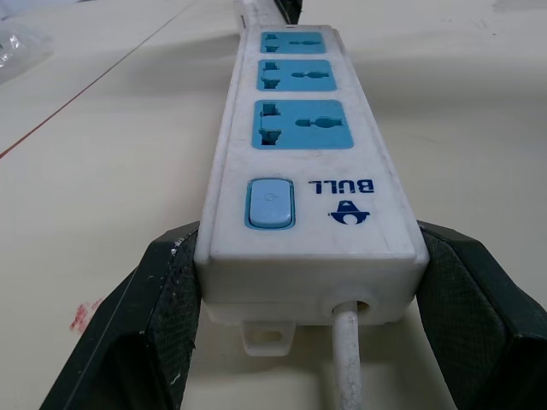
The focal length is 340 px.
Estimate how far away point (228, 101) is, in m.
0.13
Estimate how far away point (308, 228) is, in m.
0.08
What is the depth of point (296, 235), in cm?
8.1
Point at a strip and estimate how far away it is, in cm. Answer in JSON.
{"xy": [298, 153], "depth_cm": 10.4}
